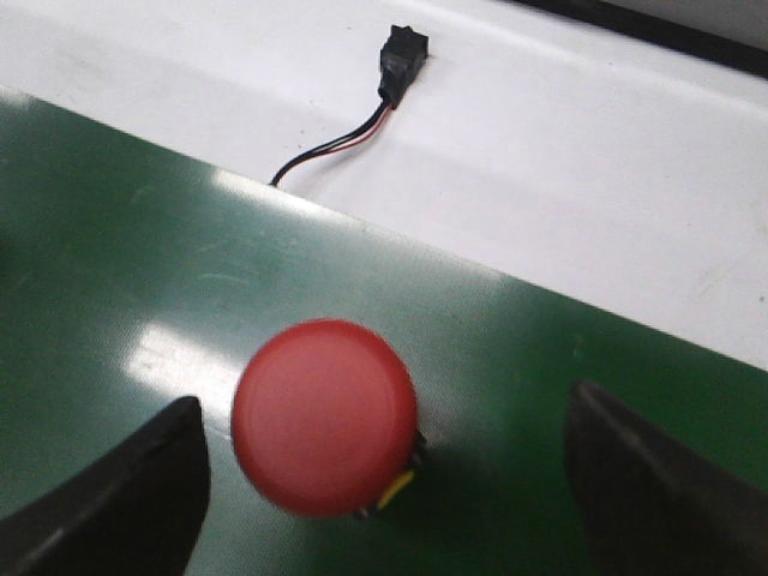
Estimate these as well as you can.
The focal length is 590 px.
I need to center on the red button seen at (x=324, y=411). Shift left or right? Answer in a sentence.
I'd say left.
what is distance of the red button seen at (x=324, y=411) to the camera
No need to be exact. Answer in a sentence.
I'd estimate 105 mm.
Find the gripper-frame vertical offset from the pointing axis to the red button seen at (x=324, y=411). No need to be exact. Answer in a sentence.
Offset is 11 mm up.
